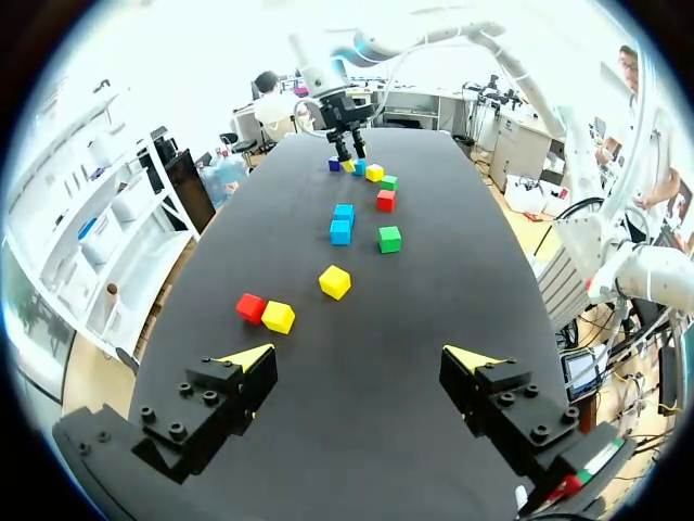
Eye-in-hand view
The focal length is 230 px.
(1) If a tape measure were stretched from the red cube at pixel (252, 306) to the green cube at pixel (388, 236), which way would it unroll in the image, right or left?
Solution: Right.
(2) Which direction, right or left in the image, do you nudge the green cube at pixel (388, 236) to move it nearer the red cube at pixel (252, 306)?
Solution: Left.
